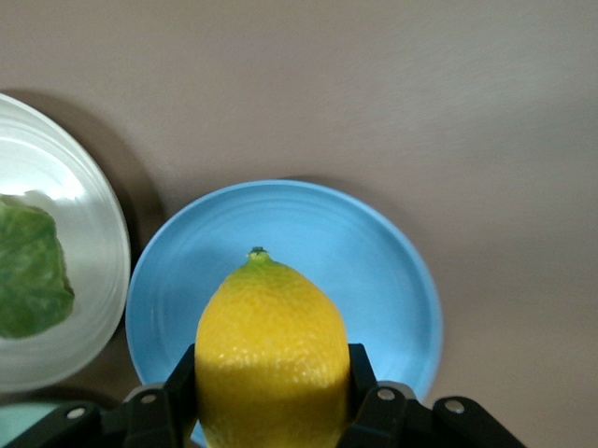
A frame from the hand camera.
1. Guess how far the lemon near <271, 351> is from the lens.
about 4.6 inches
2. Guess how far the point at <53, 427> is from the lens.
about 3.8 inches
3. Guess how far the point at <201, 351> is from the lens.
about 5.0 inches
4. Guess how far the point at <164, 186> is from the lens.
about 9.6 inches
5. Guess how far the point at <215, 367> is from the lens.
about 4.7 inches
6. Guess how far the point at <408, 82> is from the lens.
about 8.7 inches
